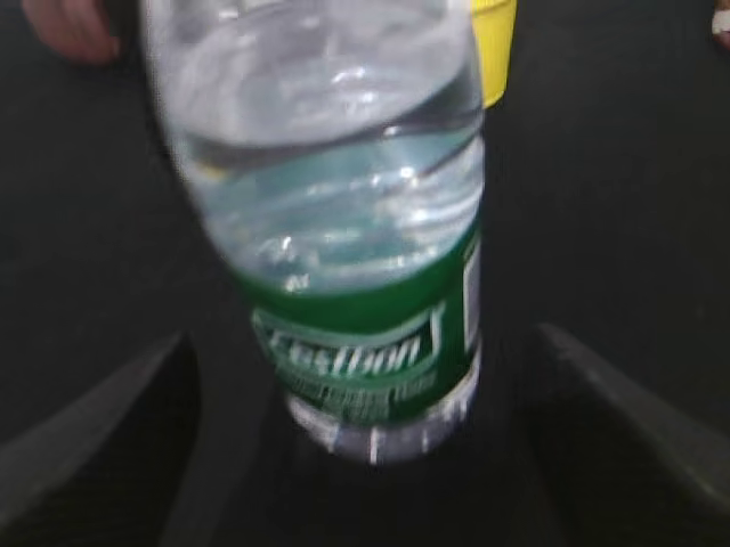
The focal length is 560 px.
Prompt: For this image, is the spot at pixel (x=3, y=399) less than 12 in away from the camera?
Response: yes

